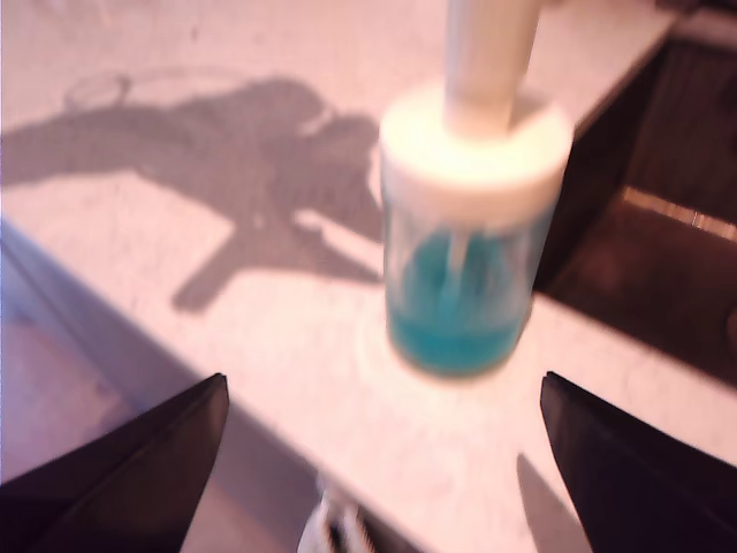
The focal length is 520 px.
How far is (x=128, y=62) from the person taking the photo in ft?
1.56

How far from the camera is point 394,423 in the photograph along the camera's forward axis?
0.23 meters

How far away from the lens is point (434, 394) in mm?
237

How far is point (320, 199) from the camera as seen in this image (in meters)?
0.34

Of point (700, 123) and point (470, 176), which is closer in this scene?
point (470, 176)

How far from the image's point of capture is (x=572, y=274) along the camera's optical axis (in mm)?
565

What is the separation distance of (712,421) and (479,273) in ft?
0.43

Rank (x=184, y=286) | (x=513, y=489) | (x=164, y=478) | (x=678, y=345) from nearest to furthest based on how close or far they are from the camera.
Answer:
(x=164, y=478) → (x=513, y=489) → (x=184, y=286) → (x=678, y=345)

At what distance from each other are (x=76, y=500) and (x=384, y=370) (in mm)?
177

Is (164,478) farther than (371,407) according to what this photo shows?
No

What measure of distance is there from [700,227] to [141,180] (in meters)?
0.58

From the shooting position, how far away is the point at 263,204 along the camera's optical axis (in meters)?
0.33

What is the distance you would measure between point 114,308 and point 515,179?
224 mm

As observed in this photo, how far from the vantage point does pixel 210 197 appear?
340 millimetres

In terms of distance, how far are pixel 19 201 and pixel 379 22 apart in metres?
0.36

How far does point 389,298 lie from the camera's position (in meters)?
0.22

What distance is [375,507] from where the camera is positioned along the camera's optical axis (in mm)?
204

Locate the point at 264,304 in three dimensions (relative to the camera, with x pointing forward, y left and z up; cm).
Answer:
(27.7, 5.9, -1.5)

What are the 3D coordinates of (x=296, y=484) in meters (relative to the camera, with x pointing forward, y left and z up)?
(0.251, 0.037, -0.100)

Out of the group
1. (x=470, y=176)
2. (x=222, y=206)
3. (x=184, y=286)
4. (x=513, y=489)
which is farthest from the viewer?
(x=222, y=206)

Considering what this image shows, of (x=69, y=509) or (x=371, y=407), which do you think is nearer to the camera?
(x=69, y=509)

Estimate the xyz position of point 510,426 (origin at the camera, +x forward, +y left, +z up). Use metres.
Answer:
(0.225, -0.058, -0.065)

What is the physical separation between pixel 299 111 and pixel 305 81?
1.91 inches
